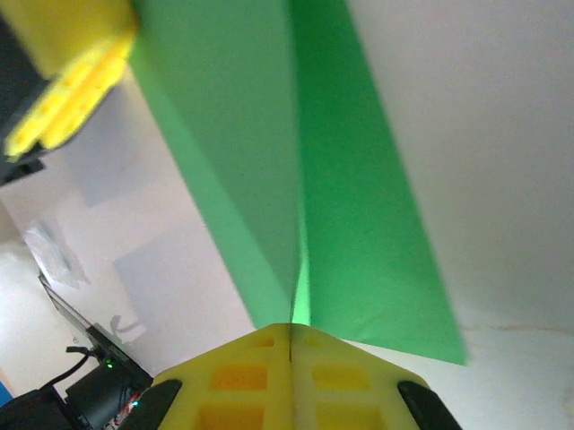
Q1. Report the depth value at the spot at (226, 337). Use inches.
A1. Depth: 7.9 inches.

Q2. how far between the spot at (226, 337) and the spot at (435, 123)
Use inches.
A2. About 6.6 inches apart.

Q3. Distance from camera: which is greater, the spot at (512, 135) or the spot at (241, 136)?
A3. The more distant is the spot at (241, 136).

